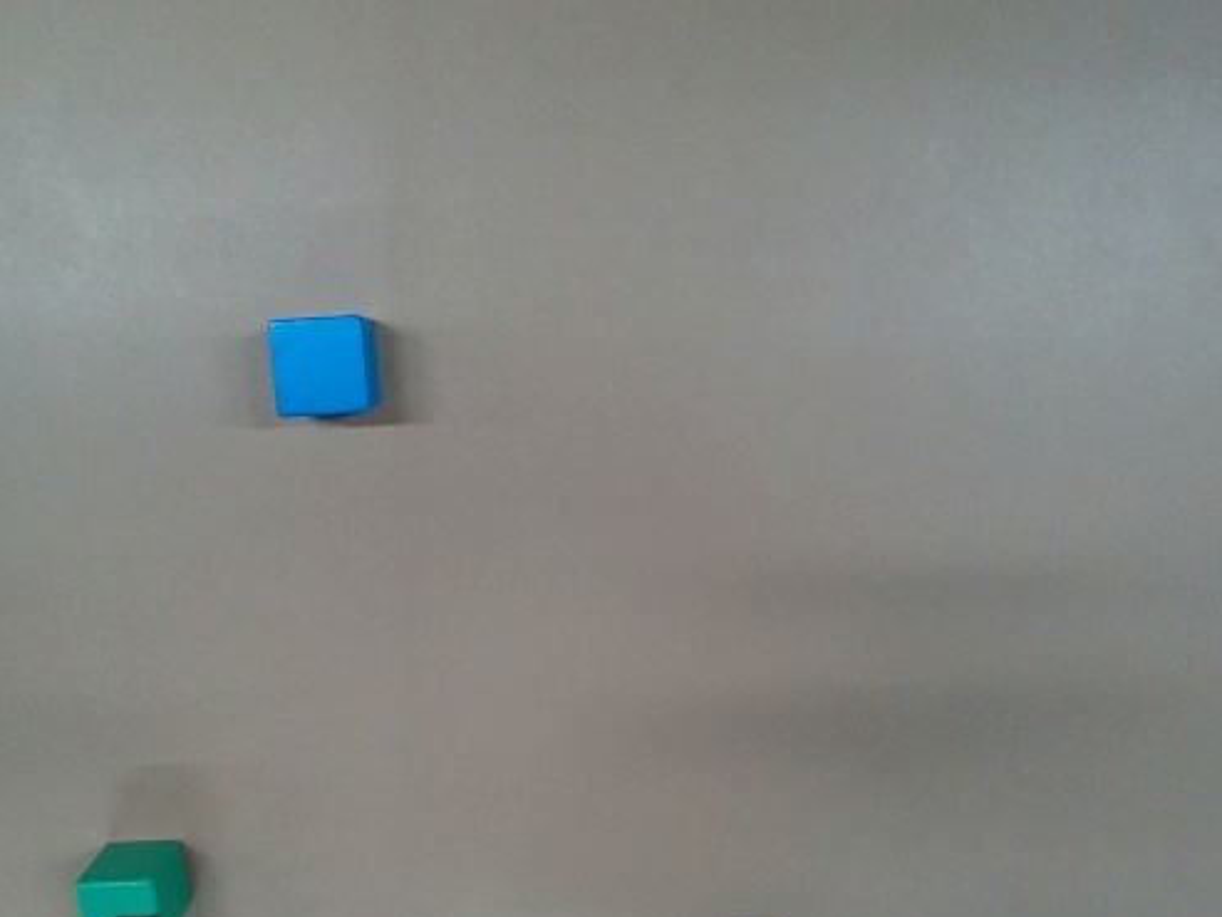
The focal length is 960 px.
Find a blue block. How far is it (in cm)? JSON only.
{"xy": [323, 358], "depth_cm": 49.5}
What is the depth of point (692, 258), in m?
0.53
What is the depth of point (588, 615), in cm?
57.8
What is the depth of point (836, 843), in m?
0.61
